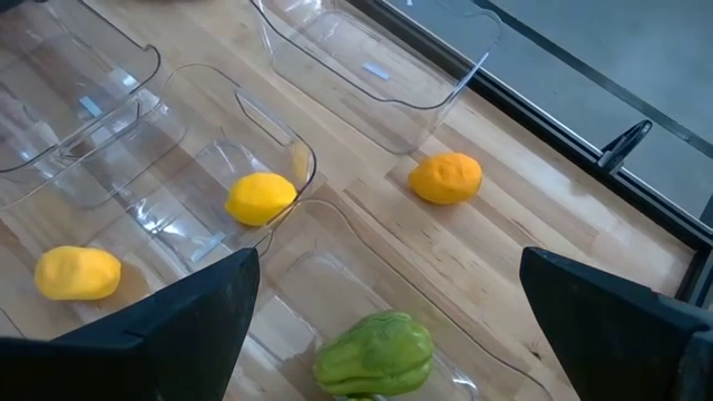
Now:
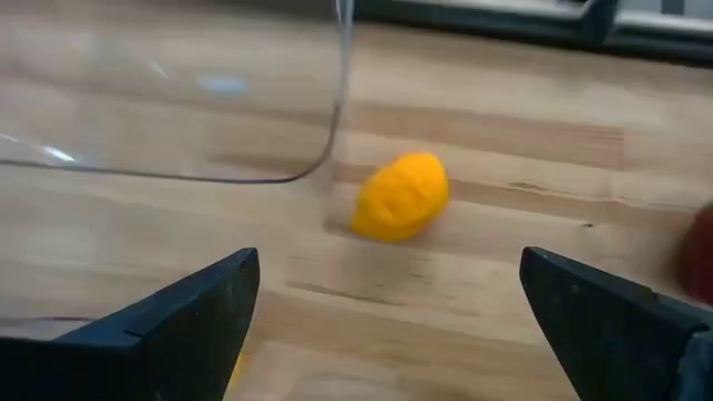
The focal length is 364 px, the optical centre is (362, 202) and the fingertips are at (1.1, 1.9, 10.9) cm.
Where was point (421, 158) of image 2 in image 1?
[471, 161]
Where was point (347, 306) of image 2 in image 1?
[370, 224]
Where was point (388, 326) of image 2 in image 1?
[389, 252]
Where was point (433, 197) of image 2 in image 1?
[468, 181]
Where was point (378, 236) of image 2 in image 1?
[420, 189]
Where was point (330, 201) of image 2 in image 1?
[399, 161]
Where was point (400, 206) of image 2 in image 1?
[447, 174]
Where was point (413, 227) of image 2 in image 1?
[446, 193]
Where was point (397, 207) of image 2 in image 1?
[445, 173]
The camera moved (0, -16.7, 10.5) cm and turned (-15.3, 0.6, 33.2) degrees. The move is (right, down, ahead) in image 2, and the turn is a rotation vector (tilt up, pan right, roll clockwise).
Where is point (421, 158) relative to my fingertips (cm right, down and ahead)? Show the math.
In image 1: (471, 161)
Lens distortion: small
With the camera's turn undone = (471, 161) rotated by (15.3, -0.6, -33.2) degrees = (404, 4)
Parallax in y = 4 - 158 = -154 px
Pixels from centre = 4 - 202 = -198 px
Depth = (focal length * move down - pixels from centre * move ahead) / parallax = (364 * (-16.7) - (-198) * 10.5) / (-154) = (-6078.8 - (-2079)) / (-154) = -3999.8 / (-154) = 26.0 cm
Right of the camera = (x - centre x) * depth / focal length = (421 - 362) * 26.0 / 364 = 4.2 cm
Down from the camera = (y - centre y) * depth / focal length = (158 - 202) * 26.0 / 364 = -3.1 cm
Offset = (right, down, depth) - fingertips = (4.2, -3.1, 26.0) - (1.1, 1.9, 10.9) = (3.1, -5.0, 15.1) cm
Between the fingers? no
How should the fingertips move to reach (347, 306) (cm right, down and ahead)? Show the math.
In image 1: (370, 224)
Lens distortion: small
With the camera's turn undone = (370, 224) rotated by (15.3, -0.6, -33.2) degrees = (350, 124)
Parallax in y = 124 - 306 = -182 px
Pixels from centre = 124 - 202 = -78 px
Depth = (focal length * move down - pixels from centre * move ahead) / parallax = (364 * (-16.7) - (-78) * 10.5) / (-182) = (-6078.8 - (-819)) / (-182) = -5259.8 / (-182) = 28.9 cm
Right of the camera: about -1.3 cm
Down from the camera: about 8.4 cm
Offset = (right, down, depth) - fingertips = (-1.3, 8.4, 28.9) - (1.1, 1.9, 10.9) = (-2.4, 6.5, 18.0) cm
Between the fingers? no
